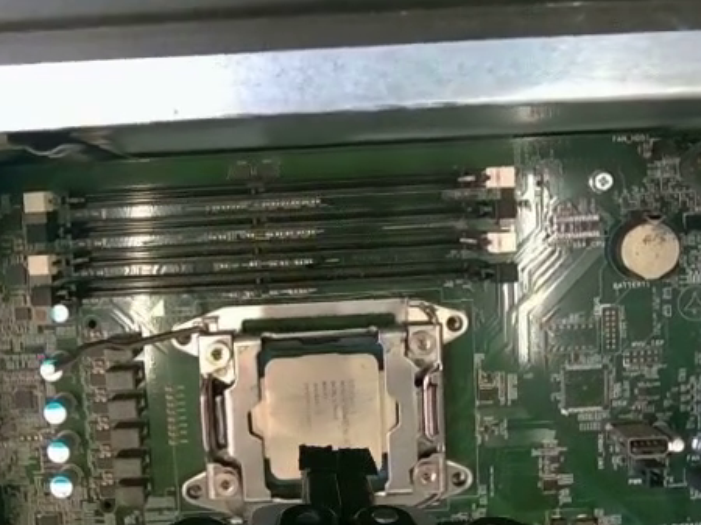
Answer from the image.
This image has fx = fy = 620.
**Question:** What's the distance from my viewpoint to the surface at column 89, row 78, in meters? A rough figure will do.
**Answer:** 0.06 meters.

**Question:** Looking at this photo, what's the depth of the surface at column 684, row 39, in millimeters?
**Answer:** 65 millimeters.

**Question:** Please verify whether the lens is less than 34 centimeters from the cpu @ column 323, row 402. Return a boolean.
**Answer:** True

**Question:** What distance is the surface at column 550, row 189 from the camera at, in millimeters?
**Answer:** 220 millimeters.

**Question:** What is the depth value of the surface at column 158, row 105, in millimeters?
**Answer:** 61 millimeters.

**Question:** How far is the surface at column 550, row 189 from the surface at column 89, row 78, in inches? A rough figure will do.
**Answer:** 7 inches.

